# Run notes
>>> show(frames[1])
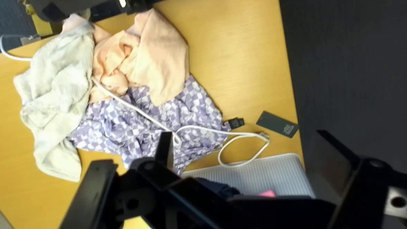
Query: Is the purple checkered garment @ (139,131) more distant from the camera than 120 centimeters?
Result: no
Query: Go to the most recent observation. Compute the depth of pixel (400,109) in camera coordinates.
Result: 136.9 centimeters
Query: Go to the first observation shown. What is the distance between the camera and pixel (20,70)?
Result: 57.0 centimeters
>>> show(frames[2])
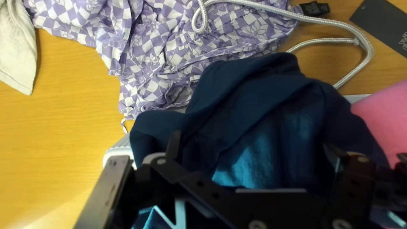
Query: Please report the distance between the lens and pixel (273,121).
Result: 15.3 centimeters
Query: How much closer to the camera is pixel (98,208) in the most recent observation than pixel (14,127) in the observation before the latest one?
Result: 55.6 centimeters
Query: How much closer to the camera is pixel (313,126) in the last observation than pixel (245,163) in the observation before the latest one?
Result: 50.4 centimeters
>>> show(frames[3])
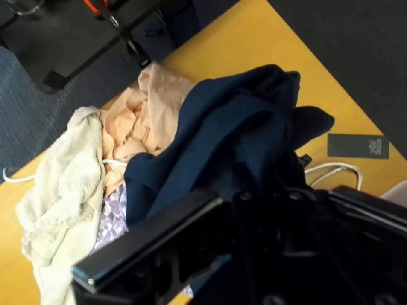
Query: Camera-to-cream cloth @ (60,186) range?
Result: 54.1 centimeters
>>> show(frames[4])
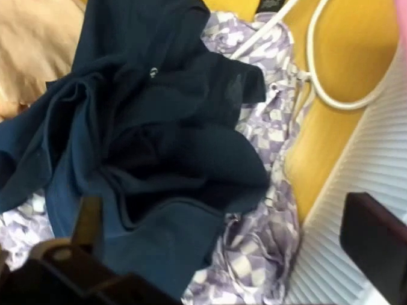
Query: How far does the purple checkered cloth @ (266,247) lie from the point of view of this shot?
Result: 40.0 centimeters
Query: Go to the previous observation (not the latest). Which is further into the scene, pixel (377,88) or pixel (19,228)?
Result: pixel (377,88)
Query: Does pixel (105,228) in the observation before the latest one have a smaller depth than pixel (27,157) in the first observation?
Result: yes
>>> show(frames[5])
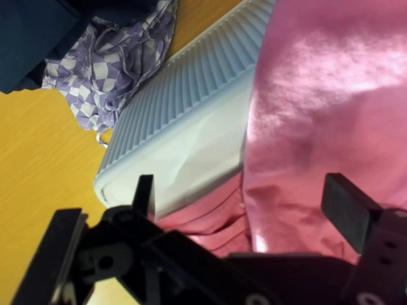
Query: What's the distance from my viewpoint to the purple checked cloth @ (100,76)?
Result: 29.5 centimeters
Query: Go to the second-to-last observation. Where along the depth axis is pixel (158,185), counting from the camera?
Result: 29.6 centimeters
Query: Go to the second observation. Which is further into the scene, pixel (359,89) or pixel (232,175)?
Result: pixel (359,89)
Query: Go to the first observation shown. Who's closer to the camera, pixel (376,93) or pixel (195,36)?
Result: pixel (195,36)
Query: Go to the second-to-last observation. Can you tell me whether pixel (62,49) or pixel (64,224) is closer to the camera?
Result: pixel (64,224)
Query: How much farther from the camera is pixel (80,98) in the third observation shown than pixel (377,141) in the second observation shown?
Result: 123.2 centimeters
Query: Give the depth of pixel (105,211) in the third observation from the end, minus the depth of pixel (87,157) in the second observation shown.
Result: 10.0 centimeters
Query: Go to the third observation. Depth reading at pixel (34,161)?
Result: 59.2 centimeters
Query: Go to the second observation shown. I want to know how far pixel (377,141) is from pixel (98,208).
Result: 17.6 centimeters
